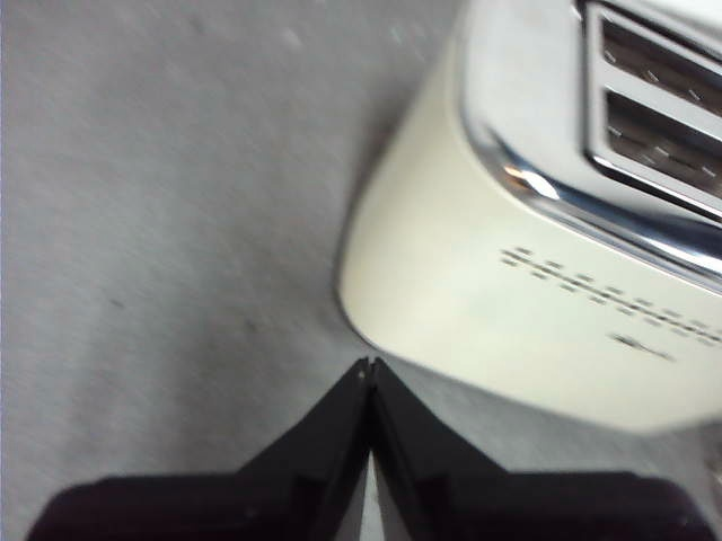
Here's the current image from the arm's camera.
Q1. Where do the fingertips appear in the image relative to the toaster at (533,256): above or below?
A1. below

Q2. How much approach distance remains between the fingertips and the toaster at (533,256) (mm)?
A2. 67

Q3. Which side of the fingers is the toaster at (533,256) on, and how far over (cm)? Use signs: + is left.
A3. -6.1

